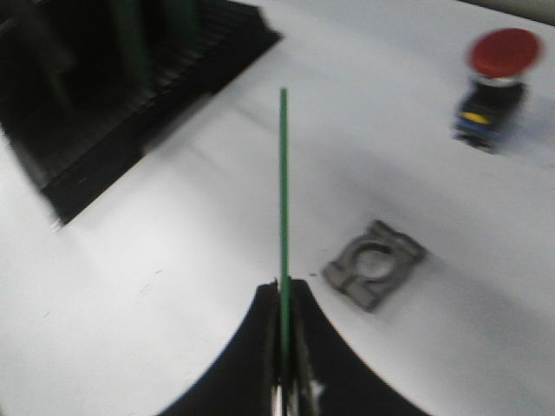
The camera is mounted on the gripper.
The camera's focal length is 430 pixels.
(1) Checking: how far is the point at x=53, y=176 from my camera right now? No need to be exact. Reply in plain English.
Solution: The depth is 37 centimeters.
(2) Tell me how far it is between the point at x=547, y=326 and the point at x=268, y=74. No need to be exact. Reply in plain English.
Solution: Best guess: 30 centimeters.
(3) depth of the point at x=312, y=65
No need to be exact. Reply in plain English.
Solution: Looks like 40 centimeters.
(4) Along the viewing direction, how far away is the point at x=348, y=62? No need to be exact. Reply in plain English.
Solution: 39 centimeters.
